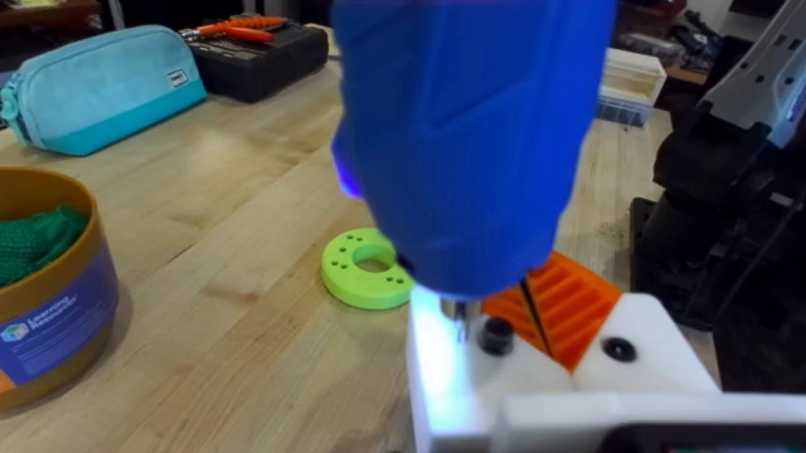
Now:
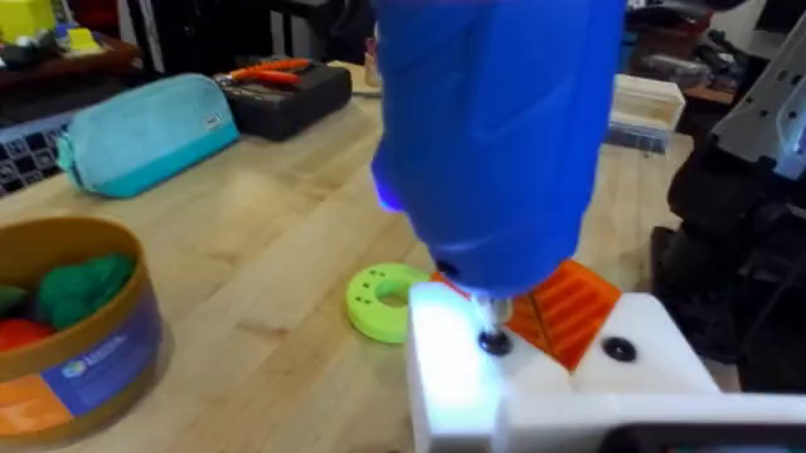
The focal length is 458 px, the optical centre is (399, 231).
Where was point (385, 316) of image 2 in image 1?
[363, 281]
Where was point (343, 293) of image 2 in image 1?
[318, 258]
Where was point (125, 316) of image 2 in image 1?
[74, 274]
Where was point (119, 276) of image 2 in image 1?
[68, 233]
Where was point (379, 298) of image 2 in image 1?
[357, 264]
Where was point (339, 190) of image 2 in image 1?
[314, 154]
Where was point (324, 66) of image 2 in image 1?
[299, 26]
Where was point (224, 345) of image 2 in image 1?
[189, 310]
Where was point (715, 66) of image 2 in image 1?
[690, 46]
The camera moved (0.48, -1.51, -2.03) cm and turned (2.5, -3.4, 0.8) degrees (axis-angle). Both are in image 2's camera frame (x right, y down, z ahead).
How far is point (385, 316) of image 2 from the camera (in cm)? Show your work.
In image 1: (363, 281)
Lens distortion: small
Without the rotation = (363, 281) rotated by (-2.5, 3.4, -0.8) degrees = (391, 301)
Disparity in y = 301 - 316 = -15 px
Pixels from centre = 301 - 231 = 70 px
Depth = (focal length * move down - pixels from centre * move ahead) / disparity = (458 * (-1.51) - 70 * (-2.03)) / (-15) = (-691.58 - (-142.1)) / (-15) = -549.48 / (-15) = 36.6 cm
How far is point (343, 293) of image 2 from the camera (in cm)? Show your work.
In image 1: (318, 258)
Lens distortion: small
Without the rotation = (318, 258) rotated by (-2.5, 3.4, -0.8) degrees = (346, 279)
Disparity in y = 279 - 293 = -14 px
Pixels from centre = 279 - 231 = 48 px
Depth = (focal length * move down - pixels from centre * move ahead) / disparity = (458 * (-1.51) - 48 * (-2.03)) / (-14) = (-691.58 - (-97.44)) / (-14) = -594.14 / (-14) = 42.4 cm
